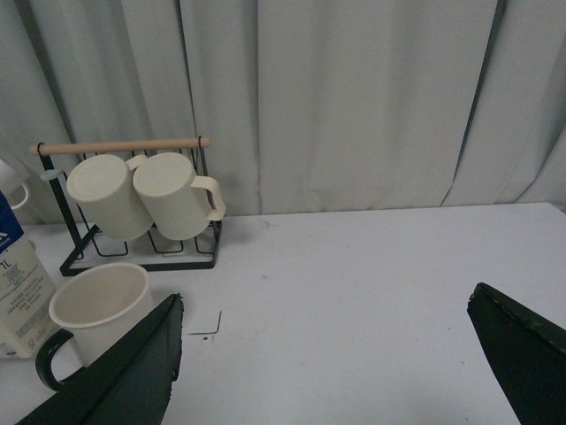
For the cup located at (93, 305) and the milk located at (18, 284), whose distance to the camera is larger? I'd go with the cup.
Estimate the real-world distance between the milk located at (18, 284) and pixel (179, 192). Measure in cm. Best guess: 18.3 centimetres.
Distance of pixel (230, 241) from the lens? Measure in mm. About 584 millimetres from the camera.
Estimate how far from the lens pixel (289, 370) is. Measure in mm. Estimated at 374 millimetres.
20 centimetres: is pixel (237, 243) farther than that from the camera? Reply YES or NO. YES
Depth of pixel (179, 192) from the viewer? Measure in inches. About 16.7 inches.
